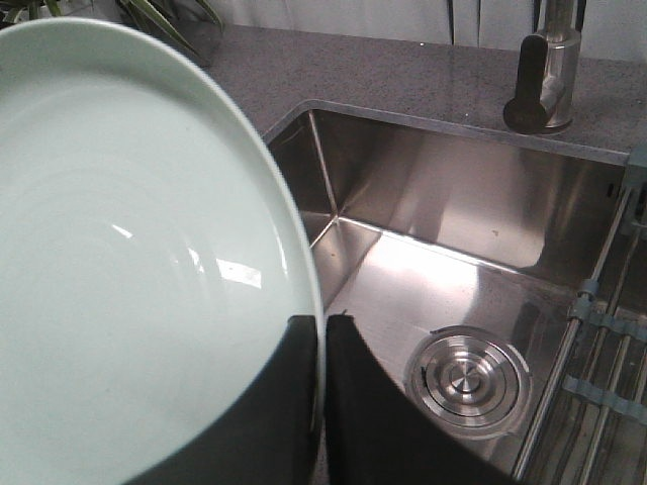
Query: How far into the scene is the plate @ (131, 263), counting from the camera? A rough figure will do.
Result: 150 millimetres
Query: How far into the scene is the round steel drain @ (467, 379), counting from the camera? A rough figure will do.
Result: 564 millimetres
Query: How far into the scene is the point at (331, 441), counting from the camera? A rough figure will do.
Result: 91 millimetres
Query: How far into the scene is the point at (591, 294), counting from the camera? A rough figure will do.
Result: 375 millimetres
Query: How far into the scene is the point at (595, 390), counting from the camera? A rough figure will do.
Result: 371 millimetres
